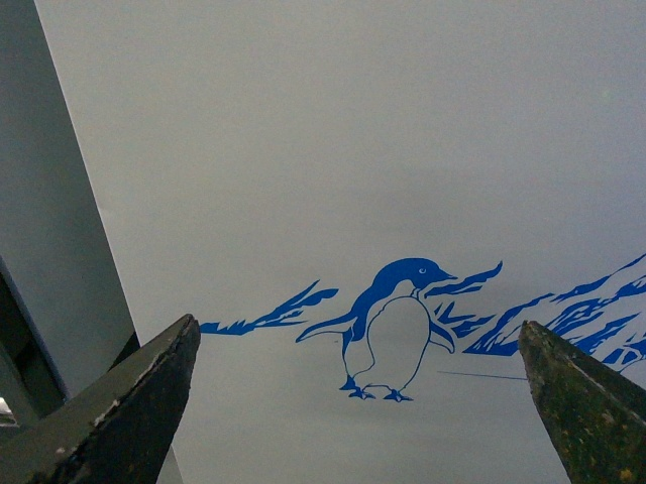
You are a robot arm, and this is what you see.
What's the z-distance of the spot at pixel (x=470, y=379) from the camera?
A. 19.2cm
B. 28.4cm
B
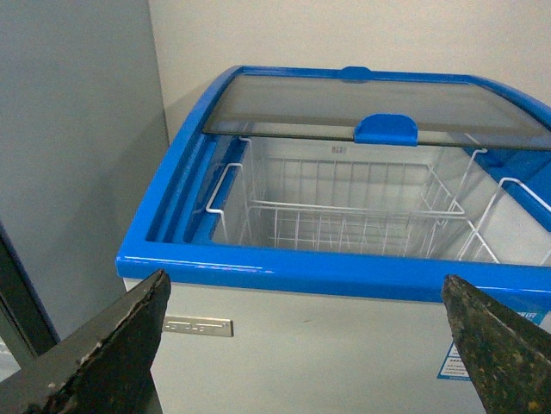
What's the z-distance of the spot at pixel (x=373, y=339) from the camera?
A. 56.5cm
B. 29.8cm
B
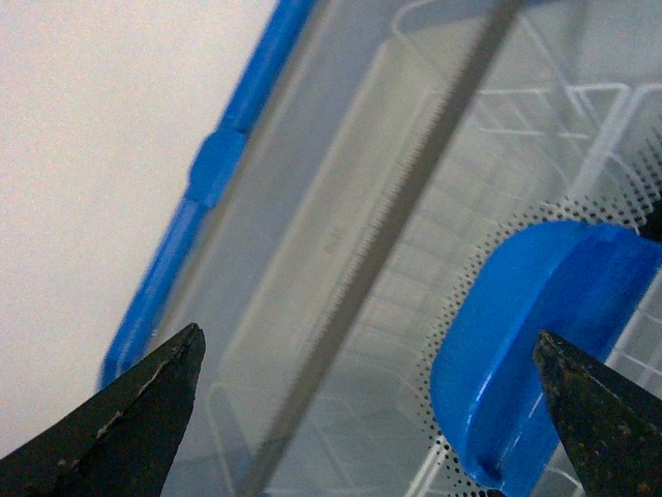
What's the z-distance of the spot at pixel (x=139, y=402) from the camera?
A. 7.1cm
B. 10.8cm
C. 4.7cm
A
